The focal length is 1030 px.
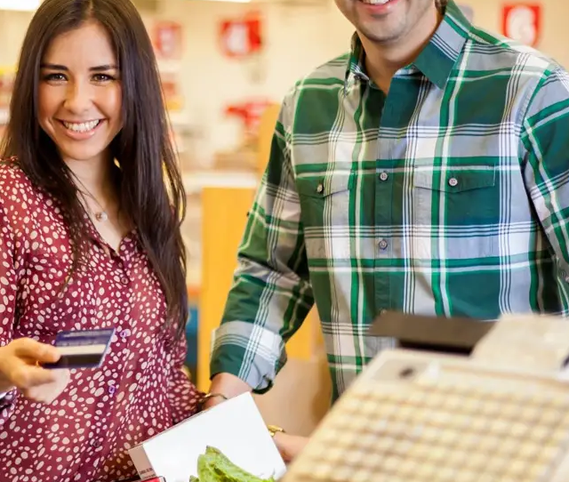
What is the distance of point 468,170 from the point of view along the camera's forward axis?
2.01 m

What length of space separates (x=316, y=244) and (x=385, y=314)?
104cm

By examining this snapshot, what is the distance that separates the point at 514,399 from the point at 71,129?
1.14 m

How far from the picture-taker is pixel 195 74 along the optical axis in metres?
12.5

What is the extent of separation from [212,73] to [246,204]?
819 cm

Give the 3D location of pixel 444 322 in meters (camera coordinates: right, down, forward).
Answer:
(0.18, 0.09, 1.13)

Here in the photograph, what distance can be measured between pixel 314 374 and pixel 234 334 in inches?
25.8

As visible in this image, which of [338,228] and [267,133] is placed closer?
[338,228]

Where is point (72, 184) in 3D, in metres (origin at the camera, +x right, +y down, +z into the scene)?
(-0.40, -0.11, 1.93)

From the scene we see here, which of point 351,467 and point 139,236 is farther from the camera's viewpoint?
point 139,236

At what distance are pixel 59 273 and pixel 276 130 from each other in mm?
717

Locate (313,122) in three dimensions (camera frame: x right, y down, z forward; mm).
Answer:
(63, -257, 2232)

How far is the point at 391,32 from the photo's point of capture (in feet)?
6.68

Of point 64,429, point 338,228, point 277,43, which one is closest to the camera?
point 64,429

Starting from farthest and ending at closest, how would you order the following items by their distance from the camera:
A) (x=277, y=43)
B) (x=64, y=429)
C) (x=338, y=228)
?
(x=277, y=43) > (x=338, y=228) > (x=64, y=429)

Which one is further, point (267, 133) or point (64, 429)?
point (267, 133)

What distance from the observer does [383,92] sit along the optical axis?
215cm

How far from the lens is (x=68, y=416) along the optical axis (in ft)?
5.99

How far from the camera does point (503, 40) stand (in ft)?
6.84

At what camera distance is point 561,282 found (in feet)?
6.55

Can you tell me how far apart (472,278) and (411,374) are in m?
0.98

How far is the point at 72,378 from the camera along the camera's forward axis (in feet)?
6.01

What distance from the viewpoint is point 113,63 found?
6.35ft
